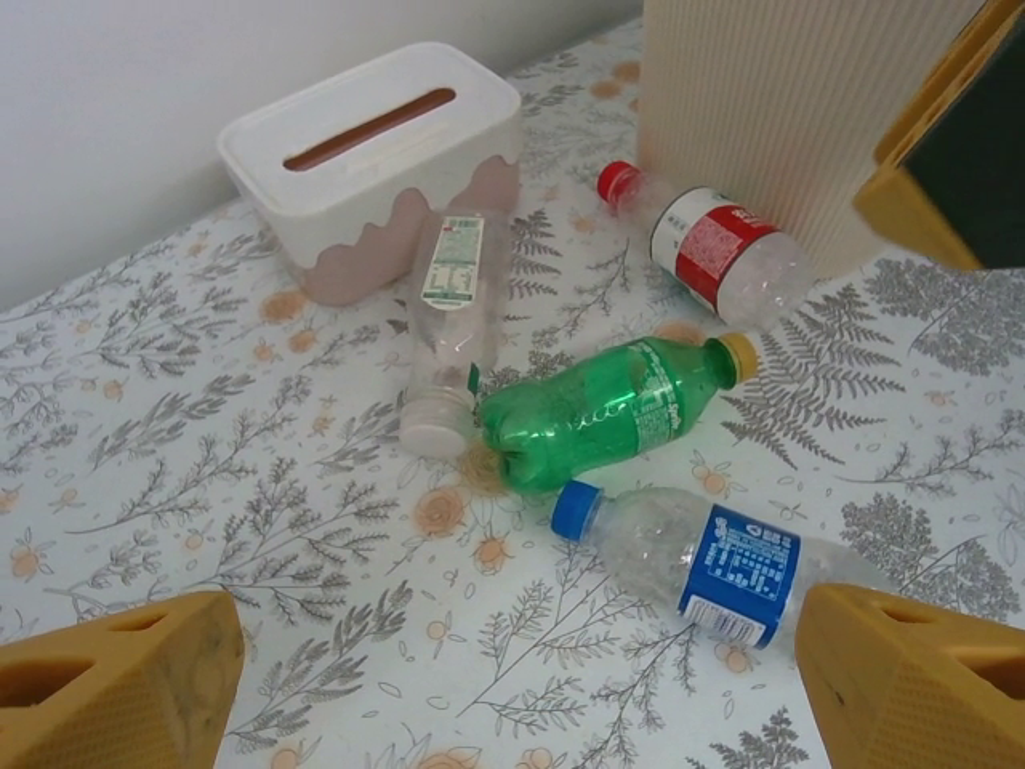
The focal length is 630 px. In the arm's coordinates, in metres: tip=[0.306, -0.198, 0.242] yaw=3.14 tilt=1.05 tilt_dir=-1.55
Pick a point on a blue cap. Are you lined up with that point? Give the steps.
Blue cap: pixel (578, 500)
Spot straight below the gripper: (542, 753)
Gap right in the image ≈ 0.023 m
Gap up in the image ≈ 0.108 m
Image right, in the arm's axes = (cos(yaw), sin(yaw)) = (cos(3.14), sin(3.14)) = (-1.000, 0.002)
Image up, in the arm's axes = (-sin(yaw), cos(yaw)) = (-0.002, -1.000)
Move = gap right × image right + gap up × image up = 0.023 × (-1.000, 0.002) + 0.108 × (-0.002, -1.000) = (-0.023, -0.108) m
New position = tip + move = (0.306, -0.198) + (-0.023, -0.108) = (0.283, -0.306) m
Distance to move = √((-0.023)² + (-0.108)²) = 0.110 m
Lined up (within 0.02 m)? 0.110 ≥ 0.02, so no
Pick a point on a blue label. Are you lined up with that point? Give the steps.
Blue label: pixel (745, 561)
Spot straight below the gripper: (542, 753)
Gap right in the image ≈ 0.094 m
Gap up in the image ≈ 0.069 m
Image right, in the arm's axes = (cos(yaw), sin(yaw)) = (cos(3.14), sin(3.14)) = (-1.000, 0.002)
Image up, in the arm's axes = (-sin(yaw), cos(yaw)) = (-0.002, -1.000)
Move = gap right × image right + gap up × image up = 0.094 × (-1.000, 0.002) + 0.069 × (-0.002, -1.000) = (-0.094, -0.069) m
New position = tip + move = (0.306, -0.198) + (-0.094, -0.069) = (0.212, -0.267) m
Distance to move = √((-0.094)² + (-0.069)²) = 0.117 m
Lined up (within 0.02 m)? 0.117 ≥ 0.02, so no
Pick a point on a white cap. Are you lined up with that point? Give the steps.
White cap: pixel (436, 423)
Spot straight below the gripper: (542, 753)
Gap right in the image ≈ -0.051 m
Gap up in the image ≈ 0.155 m
Image right, in the arm's axes = (cos(yaw), sin(yaw)) = (cos(3.14), sin(3.14)) = (-1.000, 0.002)
Image up, in the arm's axes = (-sin(yaw), cos(yaw)) = (-0.002, -1.000)
Move = gap right × image right + gap up × image up = -0.051 × (-1.000, 0.002) + 0.155 × (-0.002, -1.000) = (0.051, -0.155) m
New position = tip + move = (0.306, -0.198) + (0.051, -0.155) = (0.357, -0.353) m
Distance to move = √(0.051² + (-0.155)²) = 0.163 m
Lined up (within 0.02 m)? 0.163 ≥ 0.02, so no
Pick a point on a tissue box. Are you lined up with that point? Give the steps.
Tissue box: pixel (346, 161)
Spot straight below the gripper: (542, 753)
Gap right in the image ≈ -0.112 m
Gap up in the image ≈ 0.322 m
Image right, in the arm's axes = (cos(yaw), sin(yaw)) = (cos(3.14), sin(3.14)) = (-1.000, 0.002)
Image up, in the arm's axes = (-sin(yaw), cos(yaw)) = (-0.002, -1.000)
Move = gap right × image right + gap up × image up = -0.112 × (-1.000, 0.002) + 0.322 × (-0.002, -1.000) = (0.111, -0.322) m
New position = tip + move = (0.306, -0.198) + (0.111, -0.322) = (0.417, -0.520) m
Distance to move = √(0.111² + (-0.322)²) = 0.341 m
Lined up (within 0.02 m)? 0.341 ≥ 0.02, so no
